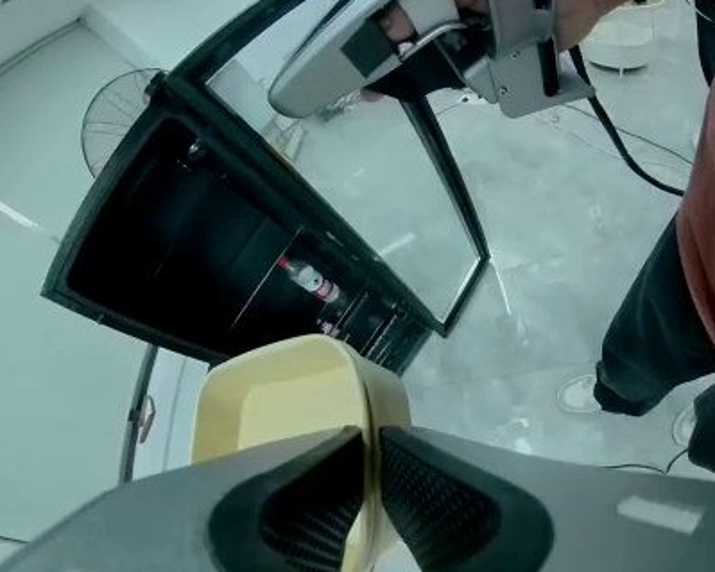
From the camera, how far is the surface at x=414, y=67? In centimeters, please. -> Roughly 12.9 cm.
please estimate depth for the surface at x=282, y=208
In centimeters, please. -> Roughly 51.2 cm.
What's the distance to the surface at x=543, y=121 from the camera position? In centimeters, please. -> Roughly 113.2 cm.
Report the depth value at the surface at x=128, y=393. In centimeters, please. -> Roughly 136.5 cm.
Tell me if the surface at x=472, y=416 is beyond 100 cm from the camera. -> No.
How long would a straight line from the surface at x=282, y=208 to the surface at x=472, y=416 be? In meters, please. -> Roughly 0.846 m.
